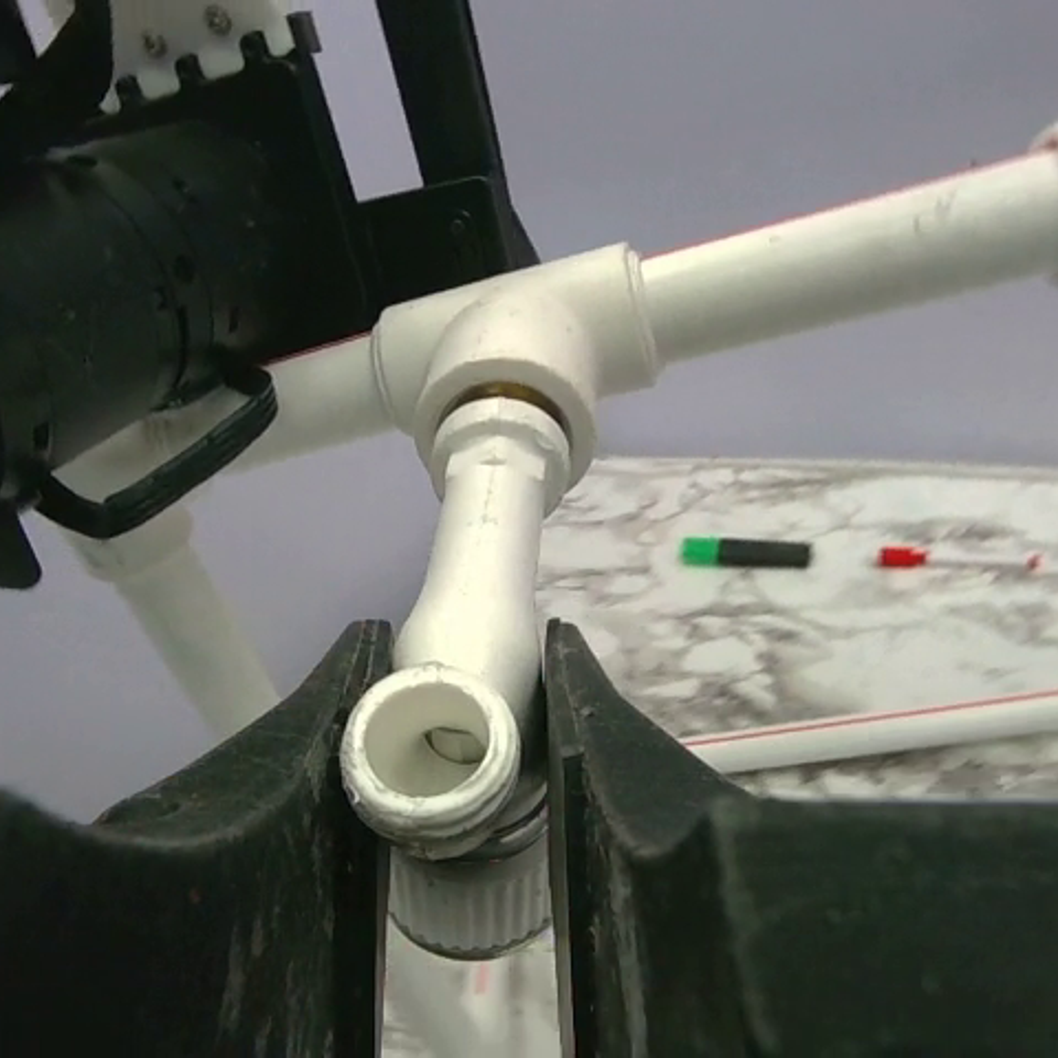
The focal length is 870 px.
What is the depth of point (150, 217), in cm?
17.0
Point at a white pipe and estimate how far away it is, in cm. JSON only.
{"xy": [986, 225], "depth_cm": 16.5}
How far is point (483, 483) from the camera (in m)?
0.148
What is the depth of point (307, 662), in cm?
73.7
